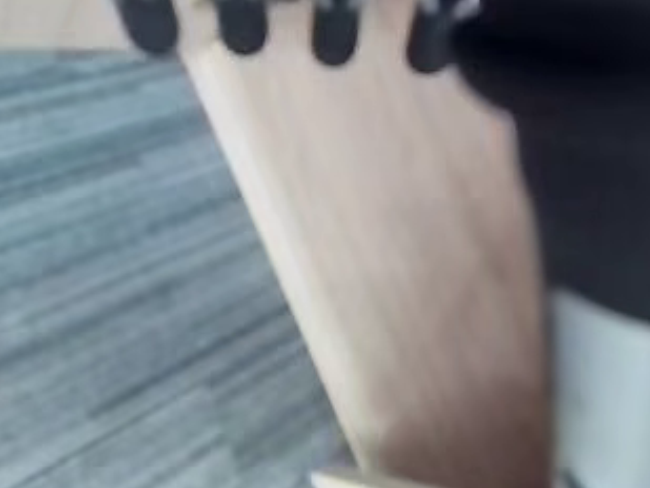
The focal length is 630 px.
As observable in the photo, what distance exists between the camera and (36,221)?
559mm

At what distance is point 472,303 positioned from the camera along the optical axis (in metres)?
0.72

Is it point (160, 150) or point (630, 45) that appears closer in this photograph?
point (630, 45)

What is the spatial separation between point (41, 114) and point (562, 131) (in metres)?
0.60

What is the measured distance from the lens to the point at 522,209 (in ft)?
2.58

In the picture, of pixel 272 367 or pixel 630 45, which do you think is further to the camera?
pixel 272 367

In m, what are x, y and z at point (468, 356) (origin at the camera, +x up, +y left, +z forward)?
(-0.120, -0.155, 0.709)

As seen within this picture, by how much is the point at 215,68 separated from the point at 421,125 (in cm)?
24.7

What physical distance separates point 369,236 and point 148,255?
0.22m

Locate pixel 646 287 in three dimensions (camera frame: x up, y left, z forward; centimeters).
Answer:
(-0.4, -2.8, 5.5)

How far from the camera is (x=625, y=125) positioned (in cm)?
4.8

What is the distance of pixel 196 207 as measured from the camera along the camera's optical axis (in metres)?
0.64

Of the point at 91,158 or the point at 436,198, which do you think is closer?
the point at 91,158

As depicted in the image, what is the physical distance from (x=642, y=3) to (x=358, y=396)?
0.61 metres

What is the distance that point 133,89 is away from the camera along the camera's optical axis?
2.033 feet

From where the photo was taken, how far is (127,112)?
2.016 feet

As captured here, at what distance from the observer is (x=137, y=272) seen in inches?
23.64

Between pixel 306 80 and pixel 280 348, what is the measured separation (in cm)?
27.7

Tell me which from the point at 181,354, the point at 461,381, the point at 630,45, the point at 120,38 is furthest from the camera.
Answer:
the point at 461,381

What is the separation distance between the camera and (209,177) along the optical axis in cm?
65.0

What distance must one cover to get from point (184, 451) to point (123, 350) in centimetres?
10.8

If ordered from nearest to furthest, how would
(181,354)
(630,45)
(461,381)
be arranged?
(630,45), (181,354), (461,381)

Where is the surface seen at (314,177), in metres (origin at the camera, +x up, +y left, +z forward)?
(0.069, 0.012, 0.638)
